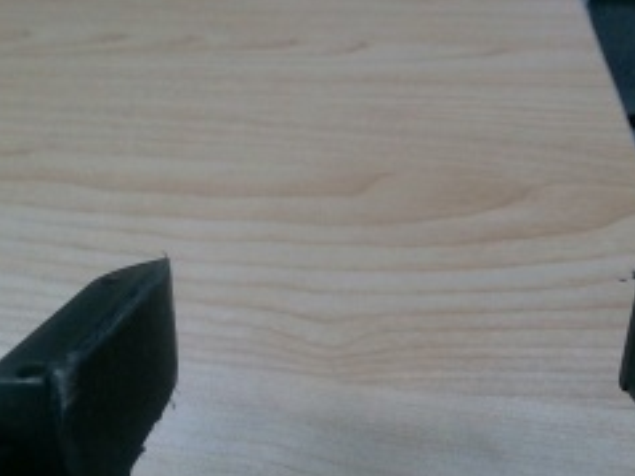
The offset in depth of point <115, 190> relative to point <453, 458> is 7.6 cm.
Measured point to point, the table at <352, 123> and point <567, 464> are 14.9 cm apart.
The camera sees the table at <352, 123> at a depth of 23.2 cm.
